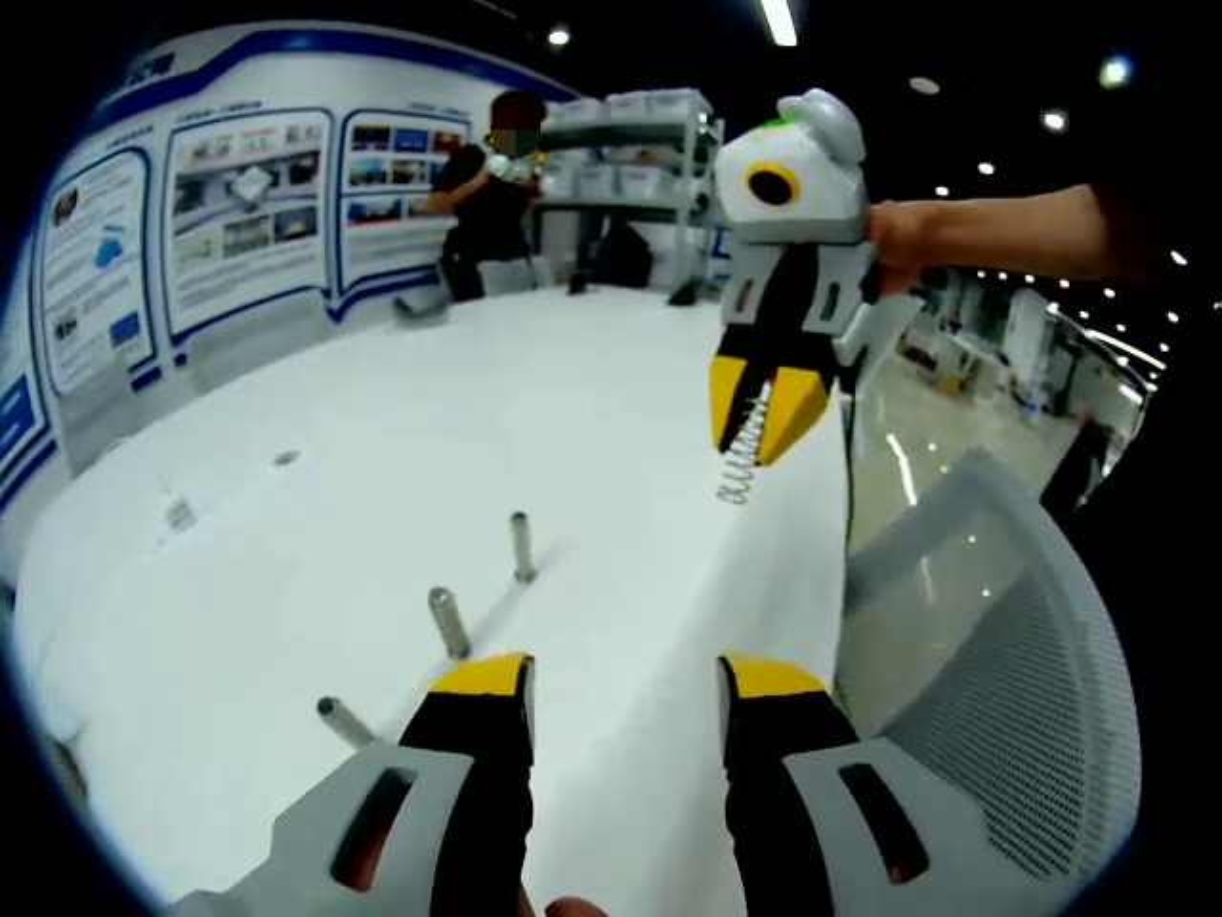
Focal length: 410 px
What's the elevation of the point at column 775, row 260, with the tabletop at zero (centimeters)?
Approx. 22.7cm
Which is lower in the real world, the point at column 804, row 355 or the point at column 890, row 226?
The point at column 804, row 355
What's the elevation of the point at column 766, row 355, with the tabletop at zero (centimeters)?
Approx. 17.7cm
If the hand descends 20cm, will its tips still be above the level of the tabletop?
No
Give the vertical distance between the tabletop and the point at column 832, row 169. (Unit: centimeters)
Approx. 28.2cm
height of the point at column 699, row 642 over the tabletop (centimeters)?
Approx. 0.0cm
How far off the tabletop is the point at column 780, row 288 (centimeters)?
Approx. 21.2cm
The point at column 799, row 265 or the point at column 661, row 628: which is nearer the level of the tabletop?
The point at column 661, row 628
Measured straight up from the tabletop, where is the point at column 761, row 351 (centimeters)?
Approx. 18.0cm
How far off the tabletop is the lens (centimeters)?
Approx. 22.6cm
